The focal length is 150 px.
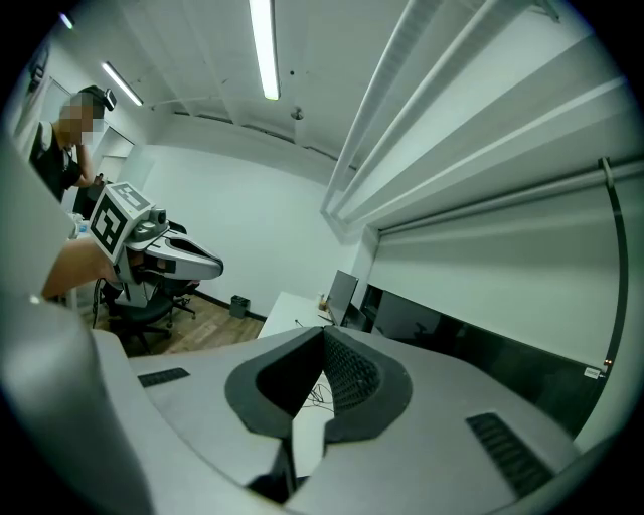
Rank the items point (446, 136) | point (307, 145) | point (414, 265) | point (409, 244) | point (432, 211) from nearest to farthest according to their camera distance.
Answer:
1. point (446, 136)
2. point (432, 211)
3. point (414, 265)
4. point (409, 244)
5. point (307, 145)

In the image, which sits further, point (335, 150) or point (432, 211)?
point (335, 150)

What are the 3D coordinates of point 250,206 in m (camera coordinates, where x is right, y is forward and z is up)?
(-1.206, 2.365, 0.797)

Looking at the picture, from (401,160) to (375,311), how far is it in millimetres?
1320

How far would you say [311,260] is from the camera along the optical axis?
96.40 inches

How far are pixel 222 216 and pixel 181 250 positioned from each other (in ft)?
8.887

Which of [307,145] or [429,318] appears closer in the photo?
[429,318]

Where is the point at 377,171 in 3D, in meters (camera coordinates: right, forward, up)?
(0.498, 1.224, 0.739)

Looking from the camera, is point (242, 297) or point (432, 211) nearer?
point (432, 211)

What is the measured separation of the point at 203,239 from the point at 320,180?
2288mm

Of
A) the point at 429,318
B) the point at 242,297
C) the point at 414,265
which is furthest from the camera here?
the point at 242,297

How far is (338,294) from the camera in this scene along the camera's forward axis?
1.238 m

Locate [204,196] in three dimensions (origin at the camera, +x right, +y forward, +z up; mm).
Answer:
(-2120, 2273, 1042)

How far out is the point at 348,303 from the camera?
94.6cm

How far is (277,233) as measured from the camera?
7.890 feet

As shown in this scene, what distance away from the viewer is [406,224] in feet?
3.911

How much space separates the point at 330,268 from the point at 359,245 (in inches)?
36.37

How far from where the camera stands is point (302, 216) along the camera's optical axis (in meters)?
2.453

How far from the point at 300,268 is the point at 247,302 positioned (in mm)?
1041

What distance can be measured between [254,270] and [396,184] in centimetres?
227.5

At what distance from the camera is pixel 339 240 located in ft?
8.204

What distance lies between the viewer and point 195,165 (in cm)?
225.6

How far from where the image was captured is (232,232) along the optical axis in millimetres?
2326
